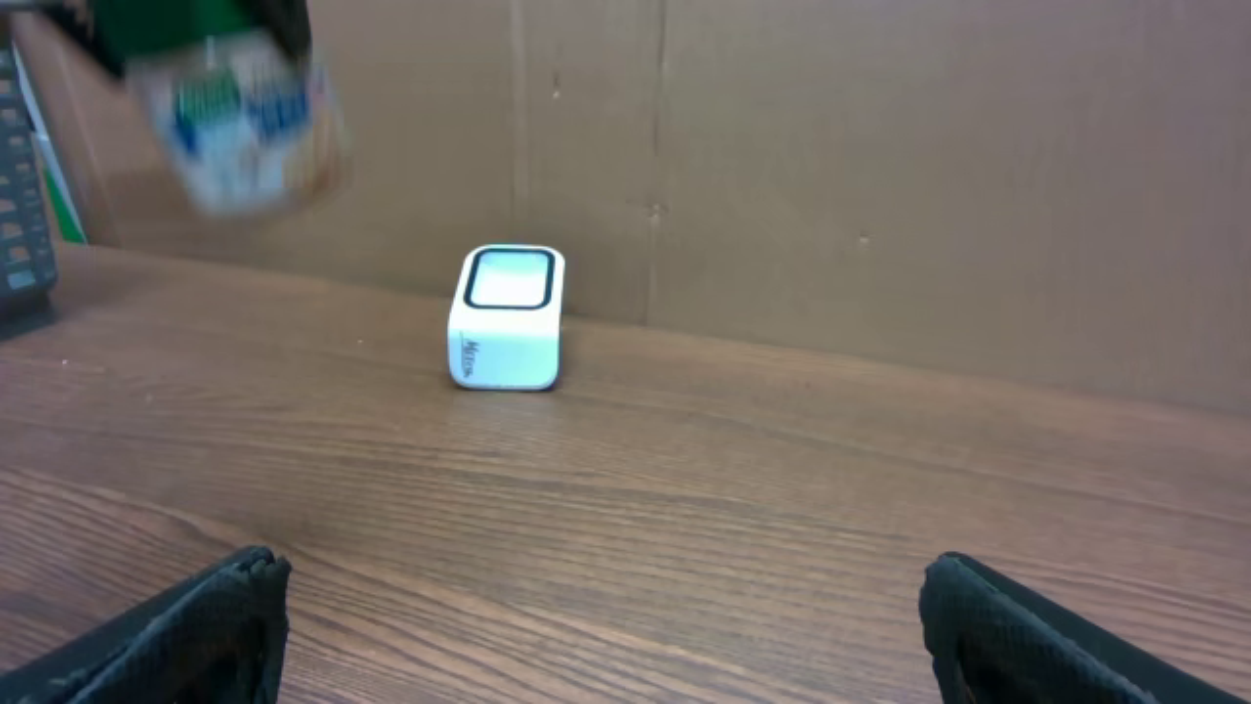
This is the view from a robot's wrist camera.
The width of the white scanner located at (509, 317) is 8.9 centimetres.
Comparing how far the jar located at (231, 88) and the white scanner located at (509, 317) are from the camera, the farther is the white scanner.
